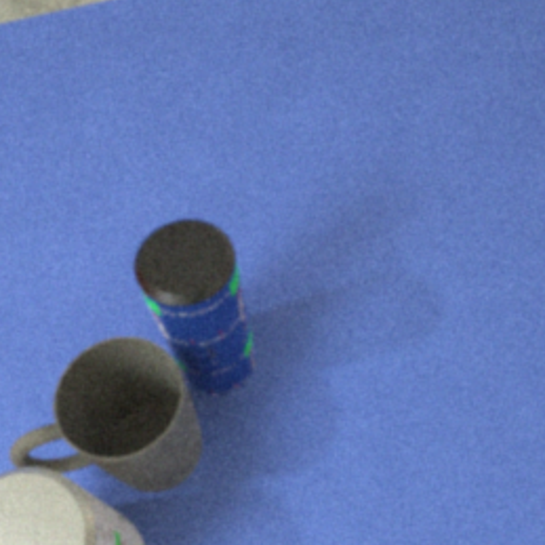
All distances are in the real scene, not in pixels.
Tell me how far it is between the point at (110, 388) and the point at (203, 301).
11.2 centimetres
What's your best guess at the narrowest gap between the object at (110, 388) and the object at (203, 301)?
0.9 centimetres
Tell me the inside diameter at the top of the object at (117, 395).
6.8 centimetres
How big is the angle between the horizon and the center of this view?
58 deg
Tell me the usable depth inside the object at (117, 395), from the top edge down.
9.0 centimetres
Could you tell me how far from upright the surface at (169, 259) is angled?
90 deg
